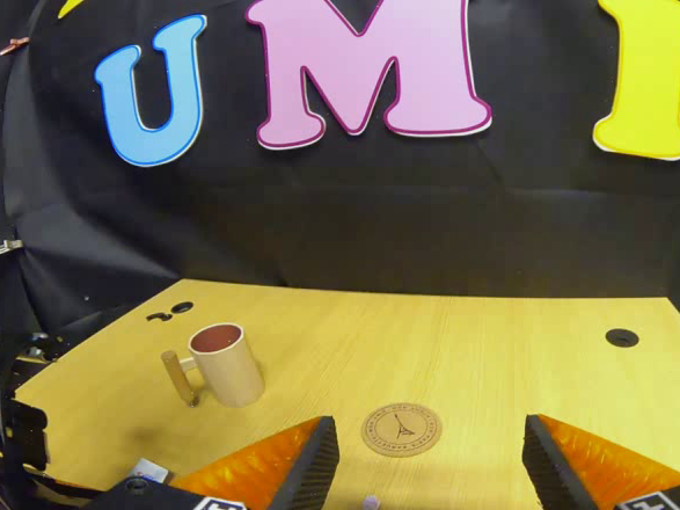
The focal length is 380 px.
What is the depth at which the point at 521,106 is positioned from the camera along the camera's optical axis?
42.4 cm

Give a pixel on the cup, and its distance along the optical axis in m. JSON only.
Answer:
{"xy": [224, 363], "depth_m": 0.419}

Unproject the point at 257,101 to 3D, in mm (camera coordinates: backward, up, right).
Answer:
(-541, 274, -142)

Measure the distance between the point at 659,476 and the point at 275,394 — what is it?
1.510 ft

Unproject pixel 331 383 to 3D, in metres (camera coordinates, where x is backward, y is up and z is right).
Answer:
(-0.468, -0.191, -0.016)

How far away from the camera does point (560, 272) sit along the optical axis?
20.95 inches

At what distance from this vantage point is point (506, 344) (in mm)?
475

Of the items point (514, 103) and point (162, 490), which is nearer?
point (162, 490)

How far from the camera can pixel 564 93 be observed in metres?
0.391

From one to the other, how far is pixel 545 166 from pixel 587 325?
284 mm

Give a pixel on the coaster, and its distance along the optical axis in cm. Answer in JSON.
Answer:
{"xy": [402, 428], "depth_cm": 36.7}

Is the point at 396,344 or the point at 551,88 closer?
the point at 551,88

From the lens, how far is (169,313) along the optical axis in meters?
0.739

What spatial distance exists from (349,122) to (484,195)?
0.234m

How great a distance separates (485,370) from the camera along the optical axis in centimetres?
43.3

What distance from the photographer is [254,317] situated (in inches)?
26.73

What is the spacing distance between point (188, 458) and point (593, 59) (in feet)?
2.534

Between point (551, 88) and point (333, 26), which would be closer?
point (551, 88)

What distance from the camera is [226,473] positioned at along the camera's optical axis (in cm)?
10.0
